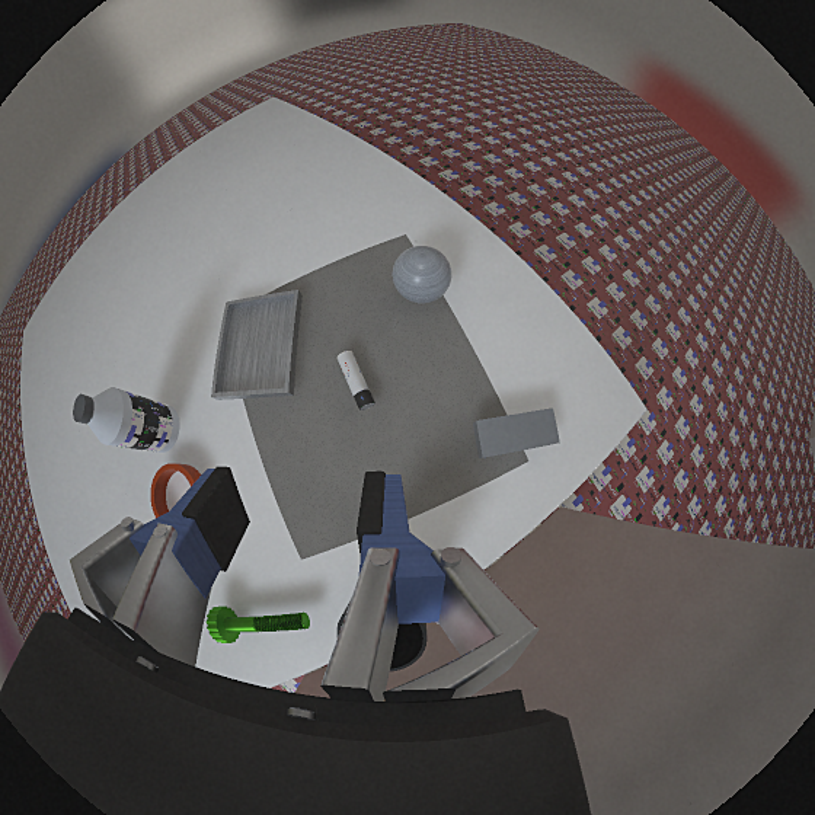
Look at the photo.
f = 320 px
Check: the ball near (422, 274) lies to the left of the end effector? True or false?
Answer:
False
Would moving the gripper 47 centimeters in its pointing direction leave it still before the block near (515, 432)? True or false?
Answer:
False
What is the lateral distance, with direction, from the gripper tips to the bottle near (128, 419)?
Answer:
Left: 26.9 centimeters
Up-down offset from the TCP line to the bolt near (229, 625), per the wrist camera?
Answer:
Down: 26.9 centimeters
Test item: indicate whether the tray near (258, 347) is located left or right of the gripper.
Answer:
Left
